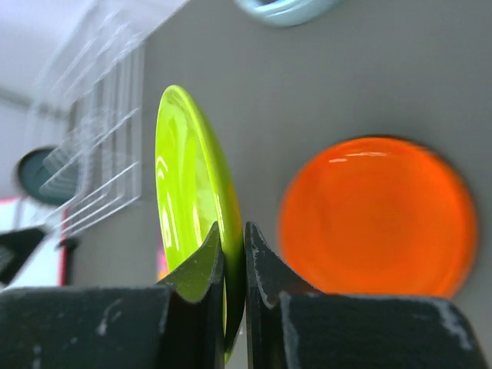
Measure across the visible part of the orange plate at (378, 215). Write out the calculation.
Actual size ≈ 15.2 cm
Opposite edges: (281, 213), (474, 218)
Size in the image = √((474 − 281)² + (218 − 213)²) = 193 px
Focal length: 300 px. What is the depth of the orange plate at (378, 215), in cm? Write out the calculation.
Depth = focal length × actual size / size in the image = 300 × 15.2 / 193 = 23.6 cm
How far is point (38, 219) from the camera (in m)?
0.658
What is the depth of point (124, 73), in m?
0.667
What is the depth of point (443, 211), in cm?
20.9
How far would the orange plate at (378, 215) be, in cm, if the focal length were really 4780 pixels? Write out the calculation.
Depth = focal length × actual size / size in the image = 4780 × 15.2 / 193 = 376.5 cm
